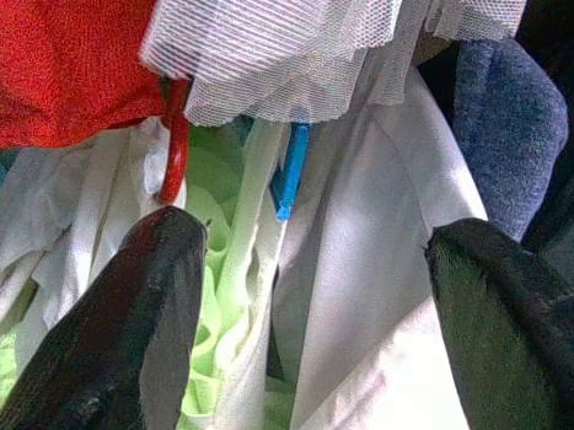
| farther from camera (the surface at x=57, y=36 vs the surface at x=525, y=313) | surface at x=57, y=36 |
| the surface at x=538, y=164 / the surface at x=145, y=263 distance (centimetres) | 17.9 |
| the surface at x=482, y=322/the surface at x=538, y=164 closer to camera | surface at x=482, y=322 |
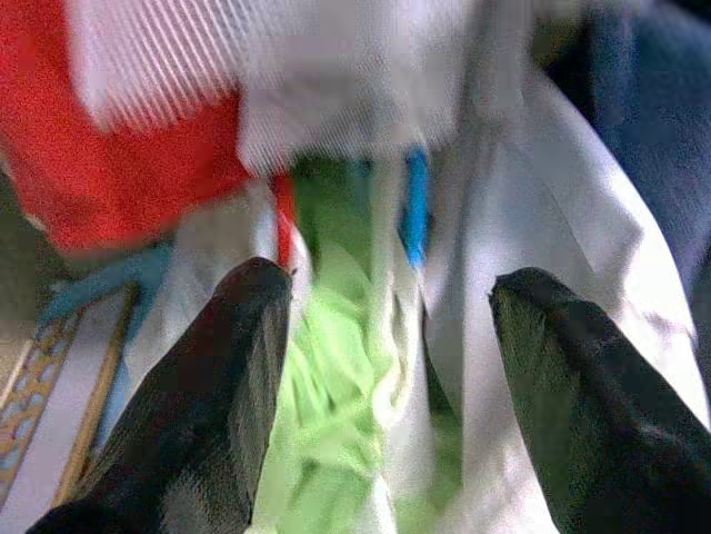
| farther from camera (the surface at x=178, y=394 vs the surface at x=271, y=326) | surface at x=271, y=326 |
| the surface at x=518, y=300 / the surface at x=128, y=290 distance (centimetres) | 57.5 |
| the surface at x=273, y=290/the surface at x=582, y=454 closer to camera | surface at x=582, y=454 |
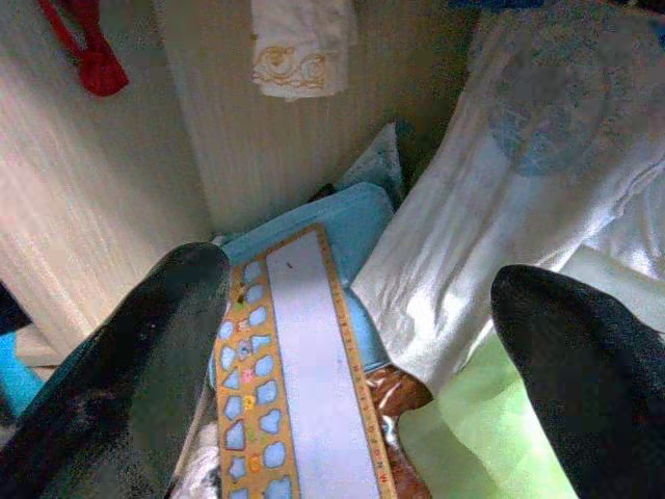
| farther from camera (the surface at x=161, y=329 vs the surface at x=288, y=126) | surface at x=288, y=126 |
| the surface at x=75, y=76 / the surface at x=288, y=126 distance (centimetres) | 24.5 |
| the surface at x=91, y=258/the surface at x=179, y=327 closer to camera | surface at x=179, y=327 |
